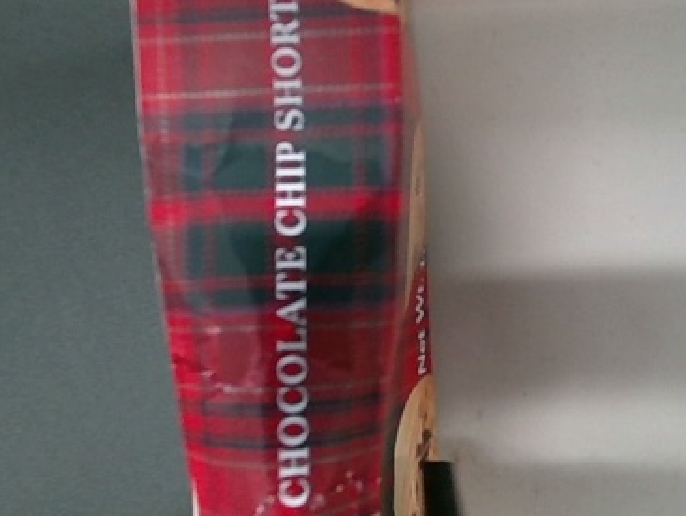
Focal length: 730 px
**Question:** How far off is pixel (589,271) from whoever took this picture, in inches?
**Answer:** 7.4 in

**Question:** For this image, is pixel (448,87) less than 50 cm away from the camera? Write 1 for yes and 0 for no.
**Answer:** 1

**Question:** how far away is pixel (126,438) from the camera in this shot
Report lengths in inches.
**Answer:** 8.1 in

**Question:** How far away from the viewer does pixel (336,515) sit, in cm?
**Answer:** 9.6 cm

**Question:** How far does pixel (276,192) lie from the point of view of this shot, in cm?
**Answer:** 9.0 cm

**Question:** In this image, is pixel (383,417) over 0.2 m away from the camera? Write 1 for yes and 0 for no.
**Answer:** 0

